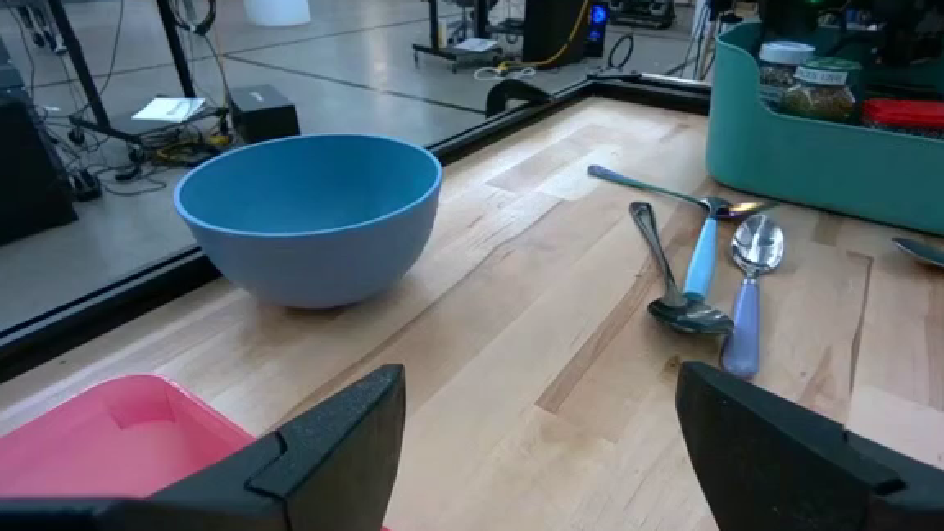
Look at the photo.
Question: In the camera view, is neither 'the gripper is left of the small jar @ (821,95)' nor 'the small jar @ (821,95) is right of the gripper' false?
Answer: yes

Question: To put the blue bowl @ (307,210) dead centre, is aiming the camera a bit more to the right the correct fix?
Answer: no

